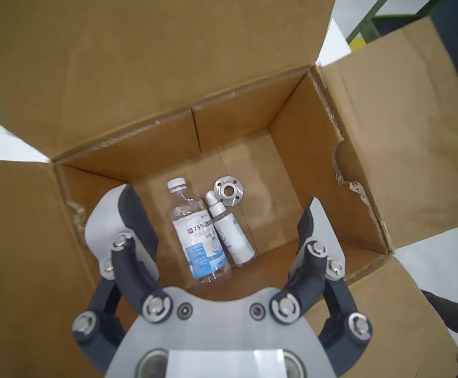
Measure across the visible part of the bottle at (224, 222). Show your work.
True span ≈ 13.6 cm
Opposite edges: (207, 192), (248, 263)
Apparent span = √((248 − 207)² + (263 − 192)²) = 82 px
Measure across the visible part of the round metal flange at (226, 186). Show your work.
True span ≈ 5.6 cm
Opposite edges: (222, 177), (236, 204)
Apparent span = √((236 − 222)² + (204 − 177)²) = 30 px
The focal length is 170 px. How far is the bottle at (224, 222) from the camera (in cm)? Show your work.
Distance from the camera = focal length × true span ÷ apparent span = 170 × 13.6 ÷ 82 = 28.2 cm
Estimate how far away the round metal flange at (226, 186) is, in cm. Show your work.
Distance from the camera = focal length × true span ÷ apparent span = 170 × 5.6 ÷ 30 = 31.7 cm
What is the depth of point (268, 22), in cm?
13.4
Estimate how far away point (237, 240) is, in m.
0.285
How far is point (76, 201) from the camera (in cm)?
16.7
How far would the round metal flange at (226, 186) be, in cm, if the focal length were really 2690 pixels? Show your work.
Distance from the camera = focal length × true span ÷ apparent span = 2690 × 5.6 ÷ 30 = 502.1 cm
